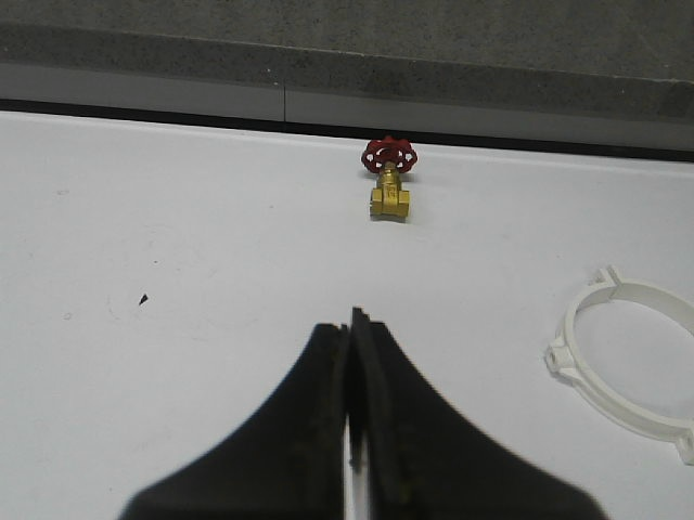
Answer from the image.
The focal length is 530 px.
Tell me: the spot at pixel [296, 457] or the spot at pixel [684, 475], which is nearer the camera? Format: JSON Answer: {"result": "spot at pixel [296, 457]"}
Tell me: the spot at pixel [640, 355] or the spot at pixel [315, 197], which is nearer the camera? Format: JSON Answer: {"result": "spot at pixel [640, 355]"}
Tell me: the spot at pixel [43, 320] or the spot at pixel [609, 215], which is nearer the camera? Format: JSON Answer: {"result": "spot at pixel [43, 320]"}
Find the distance between the spot at pixel [596, 277] and the camera. [cm] Format: JSON Answer: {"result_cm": 44}
How far do you reckon the spot at pixel [684, 475] is from the spot at pixel [296, 457]? [cm] Format: JSON Answer: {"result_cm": 37}
